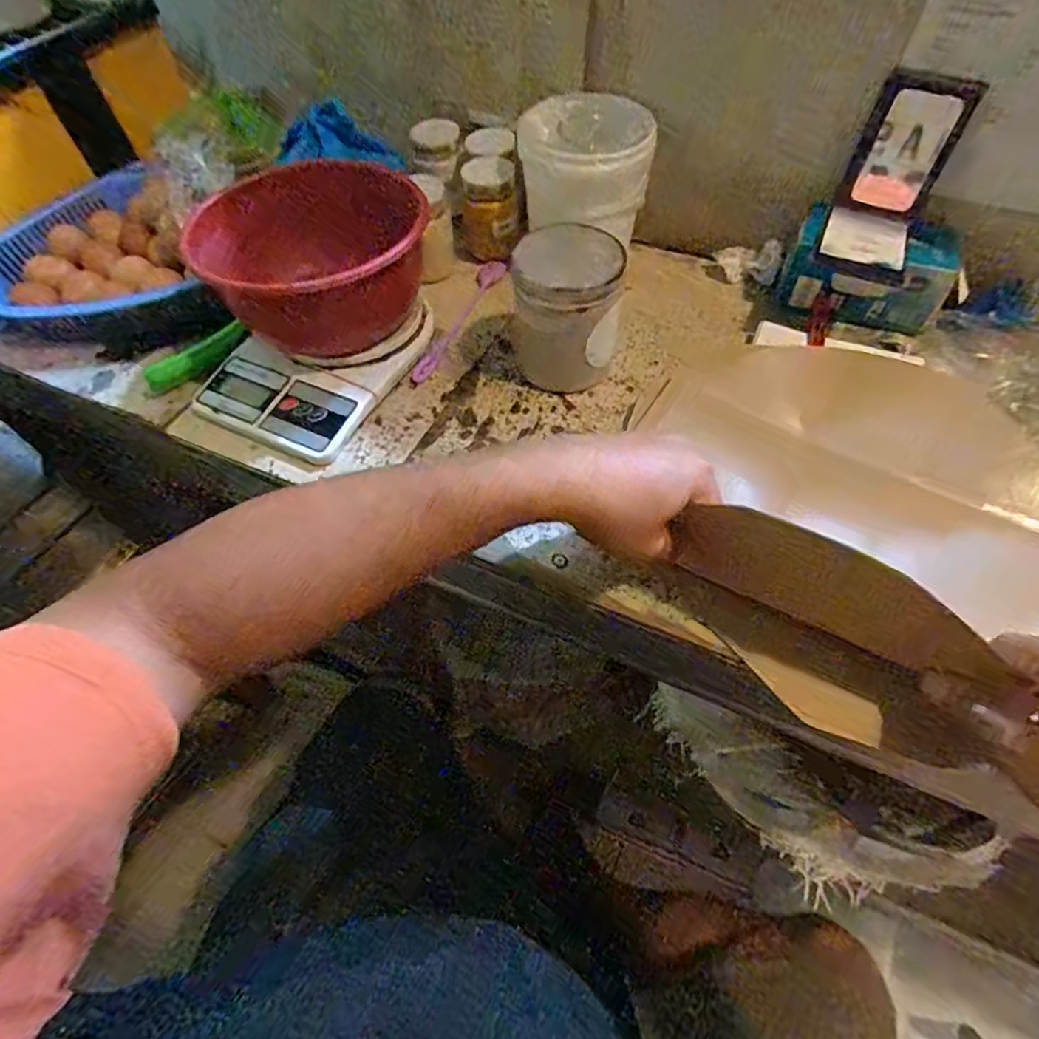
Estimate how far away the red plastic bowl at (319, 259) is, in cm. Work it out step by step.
Edge pixels: (179, 249), (422, 249)
True size across the line of sight ≈ 21.9 cm
Size in the image = 422 - 179 = 243 px
Focal length ≈ 570 px
Depth = focal length * true size / size in the image = 570 * 21.9 / 243 = 51.4 cm
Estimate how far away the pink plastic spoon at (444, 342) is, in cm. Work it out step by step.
Edge pixels: (500, 262), (411, 382)
True size across the line of sight ≈ 15.0 cm
Size in the image = sqrt((500 - 411)^2 + (382 - 262)^2) = 149 px
Depth = focal length * true size / size in the image = 570 * 15.0 / 149 = 57.4 cm
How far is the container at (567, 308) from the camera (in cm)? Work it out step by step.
Edge pixels: (567, 222), (567, 394)
True size across the line of sight ≈ 14.7 cm
Size in the image = 394 - 222 = 172 px
Depth = focal length * true size / size in the image = 570 * 14.7 / 172 = 48.7 cm
